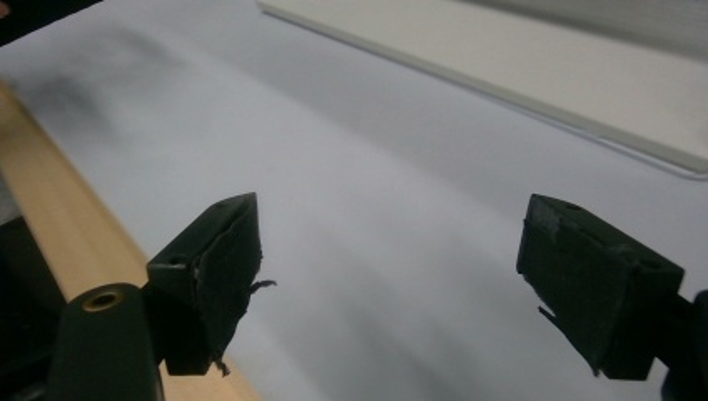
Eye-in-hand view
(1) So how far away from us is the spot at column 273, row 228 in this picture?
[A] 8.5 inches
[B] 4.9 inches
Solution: [A] 8.5 inches
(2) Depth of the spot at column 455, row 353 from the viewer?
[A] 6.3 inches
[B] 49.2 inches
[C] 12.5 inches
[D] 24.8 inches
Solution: [A] 6.3 inches
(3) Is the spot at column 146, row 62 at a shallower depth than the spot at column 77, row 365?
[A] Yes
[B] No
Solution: [B] No
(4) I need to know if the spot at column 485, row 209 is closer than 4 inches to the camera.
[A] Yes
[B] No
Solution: [B] No
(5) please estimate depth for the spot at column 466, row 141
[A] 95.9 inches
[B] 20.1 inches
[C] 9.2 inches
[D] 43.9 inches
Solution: [C] 9.2 inches
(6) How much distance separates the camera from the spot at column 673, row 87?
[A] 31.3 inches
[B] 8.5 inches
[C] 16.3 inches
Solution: [B] 8.5 inches
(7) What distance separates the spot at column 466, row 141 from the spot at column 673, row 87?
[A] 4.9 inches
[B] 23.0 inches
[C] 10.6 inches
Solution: [A] 4.9 inches
